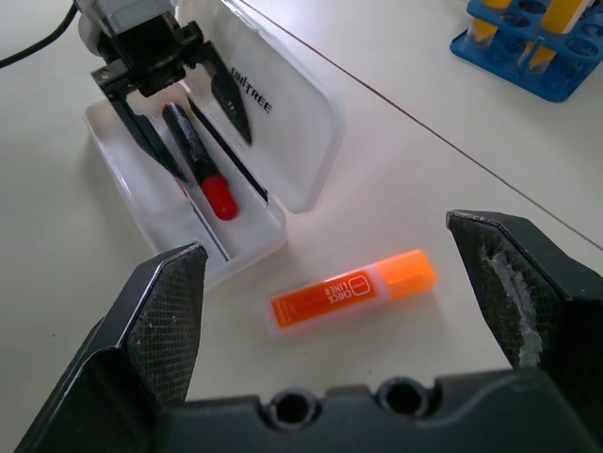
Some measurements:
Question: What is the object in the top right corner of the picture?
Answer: It is a blue rack with round holes, holding some yellow-orange tubes.

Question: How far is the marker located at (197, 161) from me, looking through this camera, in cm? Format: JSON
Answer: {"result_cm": 27.2}

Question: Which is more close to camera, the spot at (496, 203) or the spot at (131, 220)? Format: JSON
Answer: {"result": "spot at (131, 220)"}

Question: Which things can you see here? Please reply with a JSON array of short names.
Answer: ["open white case", "dark marker with red cap", "orange tube-shaped item with a label", "blue rack", "yellow-orange tubes", "black robot gripper at the top left", "black gripper jaws at the bottom", "white tabletop"]

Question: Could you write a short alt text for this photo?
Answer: A black robot gripper reaches over an open white case on a pale tabletop, with an orange item lying nearby.

